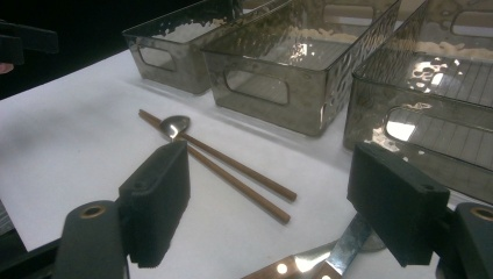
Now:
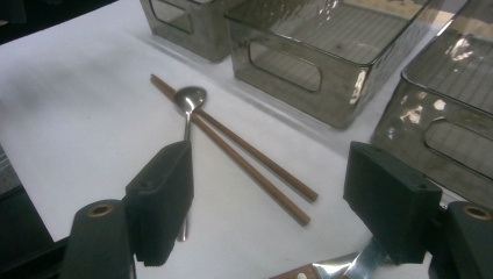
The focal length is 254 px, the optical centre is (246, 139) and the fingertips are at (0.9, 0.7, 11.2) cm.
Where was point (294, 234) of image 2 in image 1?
[276, 233]
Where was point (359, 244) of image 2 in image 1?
[338, 234]
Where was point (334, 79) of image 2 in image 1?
[299, 89]
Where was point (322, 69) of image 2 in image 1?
[288, 81]
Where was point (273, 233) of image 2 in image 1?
[255, 233]
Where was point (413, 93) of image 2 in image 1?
[365, 88]
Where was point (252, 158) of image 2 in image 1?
[233, 169]
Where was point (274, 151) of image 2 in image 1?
[254, 161]
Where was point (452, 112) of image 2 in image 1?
[403, 99]
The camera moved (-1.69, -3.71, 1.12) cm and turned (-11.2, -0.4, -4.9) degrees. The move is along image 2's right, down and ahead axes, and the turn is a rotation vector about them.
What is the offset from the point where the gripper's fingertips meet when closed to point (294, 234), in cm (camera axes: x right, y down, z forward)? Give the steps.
In image 1: (276, 233)
Lens distortion: small
With the camera's turn undone = (276, 233) rotated by (11.2, 0.4, 4.9) degrees = (271, 182)
Disparity in y = 182 - 234 = -52 px
Pixels from centre = 182 - 139 = 43 px
Depth = (focal length * move down - pixels from centre * move ahead) / disparity = (254 * (-3.71) - 43 * 1.12) / (-52) = (-942.34 - 48.16) / (-52) = -990.5 / (-52) = 19.0 cm
Right of the camera = (x - centre x) * depth / focal length = (294 - 246) * 19.0 / 254 = 3.6 cm
Down from the camera = (y - centre y) * depth / focal length = (234 - 139) * 19.0 / 254 = 7.1 cm
Offset = (right, down, depth) - fingertips = (3.6, 7.1, 19.0) - (0.9, 0.7, 11.2) = (2.7, 6.4, 7.8) cm
Is that point where the fingertips would close? no
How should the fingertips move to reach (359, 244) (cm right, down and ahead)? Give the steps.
In image 1: (338, 234)
Lens distortion: small
With the camera's turn undone = (338, 234) rotated by (11.2, 0.4, 4.9) degrees = (329, 188)
Disparity in y = 188 - 244 = -56 px
Pixels from centre = 188 - 139 = 49 px
Depth = (focal length * move down - pixels from centre * move ahead) / disparity = (254 * (-3.71) - 49 * 1.12) / (-56) = (-942.34 - 54.88) / (-56) = -997.22 / (-56) = 17.8 cm
Right of the camera ~ 8.1 cm
Down from the camera ~ 7.5 cm
Offset = (right, down, depth) - fingertips = (8.1, 7.5, 17.8) - (0.9, 0.7, 11.2) = (7.2, 6.8, 6.6) cm
Is that point where the fingertips would close? no
